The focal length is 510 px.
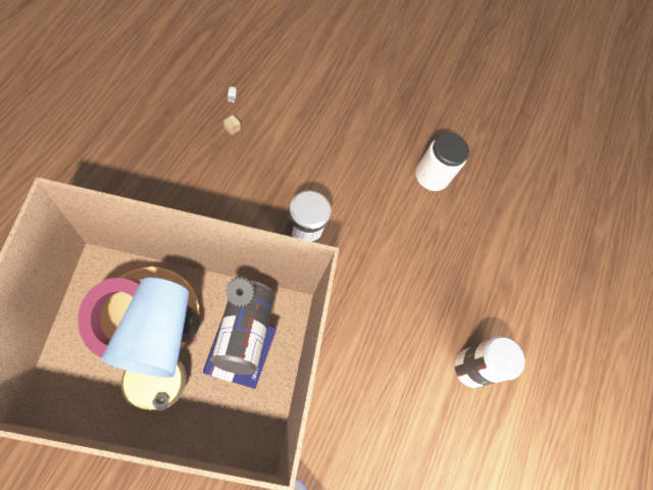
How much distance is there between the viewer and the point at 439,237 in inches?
37.80

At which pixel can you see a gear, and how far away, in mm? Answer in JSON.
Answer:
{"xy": [244, 287], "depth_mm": 702}

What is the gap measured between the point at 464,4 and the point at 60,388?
115.5 centimetres

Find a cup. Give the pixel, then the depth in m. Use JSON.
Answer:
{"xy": [150, 330], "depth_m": 0.611}

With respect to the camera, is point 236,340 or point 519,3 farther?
point 519,3

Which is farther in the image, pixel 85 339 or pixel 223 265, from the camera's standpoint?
pixel 223 265

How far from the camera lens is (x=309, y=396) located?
603mm

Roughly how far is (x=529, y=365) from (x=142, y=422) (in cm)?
65.1

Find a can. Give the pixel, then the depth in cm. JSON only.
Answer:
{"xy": [490, 362], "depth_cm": 75.8}

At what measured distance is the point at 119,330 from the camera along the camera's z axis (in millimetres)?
616

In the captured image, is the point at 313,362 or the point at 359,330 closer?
the point at 313,362

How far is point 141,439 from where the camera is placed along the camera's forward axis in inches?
29.62

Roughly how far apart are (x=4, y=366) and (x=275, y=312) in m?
0.390

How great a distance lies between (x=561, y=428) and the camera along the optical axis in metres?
0.864

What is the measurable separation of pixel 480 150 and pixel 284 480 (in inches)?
29.21

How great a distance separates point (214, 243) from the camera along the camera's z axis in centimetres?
73.4

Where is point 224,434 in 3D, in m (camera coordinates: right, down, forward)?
(-0.155, 0.289, 0.773)

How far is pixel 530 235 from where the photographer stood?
0.994 meters

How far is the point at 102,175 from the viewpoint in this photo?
2.943 ft

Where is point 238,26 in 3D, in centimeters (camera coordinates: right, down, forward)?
(-18.6, -46.1, 106.6)
